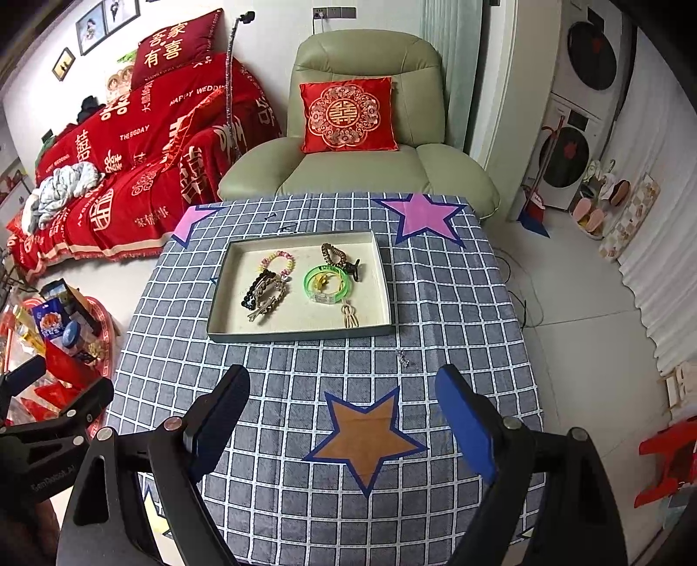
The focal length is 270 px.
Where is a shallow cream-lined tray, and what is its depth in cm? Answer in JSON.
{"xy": [296, 319], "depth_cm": 43.1}
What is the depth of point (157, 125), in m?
1.12
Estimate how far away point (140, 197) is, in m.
0.97
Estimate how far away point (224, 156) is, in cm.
91.1
